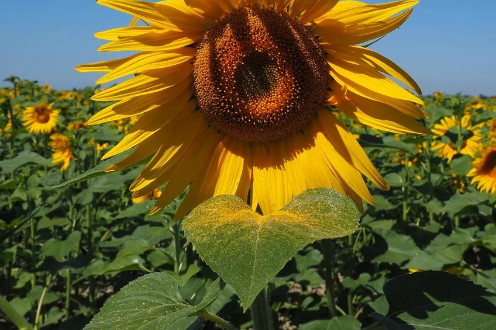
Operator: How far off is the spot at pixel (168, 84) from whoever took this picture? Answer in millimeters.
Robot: roughly 576 mm
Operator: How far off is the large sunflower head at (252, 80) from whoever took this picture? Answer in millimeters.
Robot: roughly 603 mm
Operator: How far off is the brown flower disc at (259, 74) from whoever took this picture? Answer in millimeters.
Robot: roughly 602 mm
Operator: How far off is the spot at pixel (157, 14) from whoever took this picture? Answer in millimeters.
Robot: roughly 552 mm
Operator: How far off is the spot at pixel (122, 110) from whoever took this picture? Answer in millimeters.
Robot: roughly 557 mm
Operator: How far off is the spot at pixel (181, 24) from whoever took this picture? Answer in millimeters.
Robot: roughly 562 mm
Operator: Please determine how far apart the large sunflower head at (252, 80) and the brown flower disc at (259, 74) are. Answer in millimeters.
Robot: roughly 9 mm
